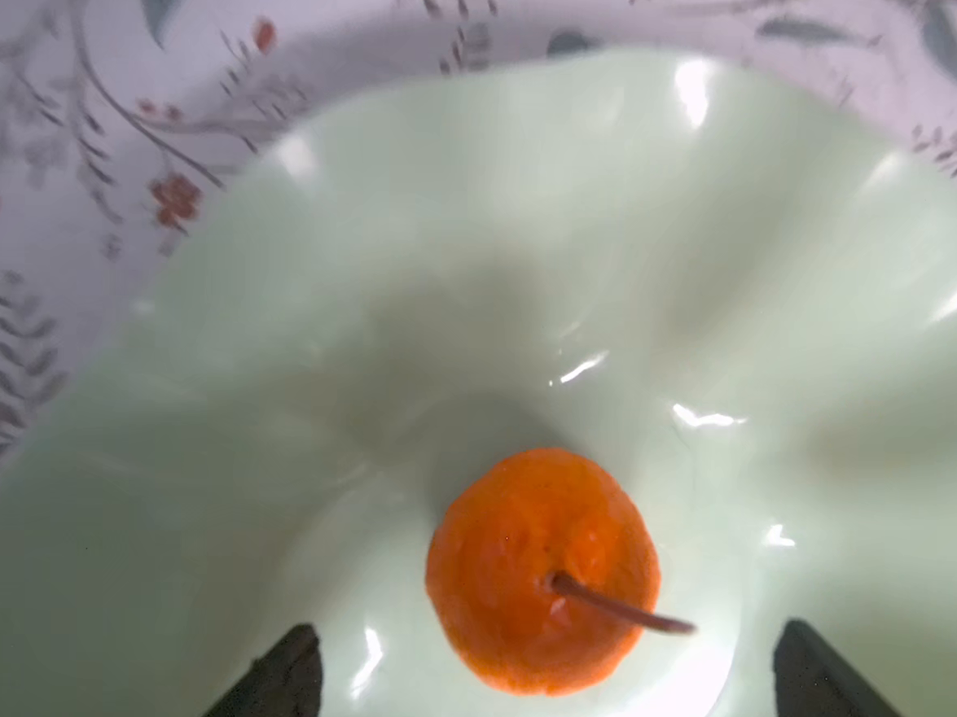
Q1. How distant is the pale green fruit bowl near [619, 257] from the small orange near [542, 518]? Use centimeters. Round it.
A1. I'd say 6 cm.

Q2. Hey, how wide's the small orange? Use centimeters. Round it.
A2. Probably around 5 cm.

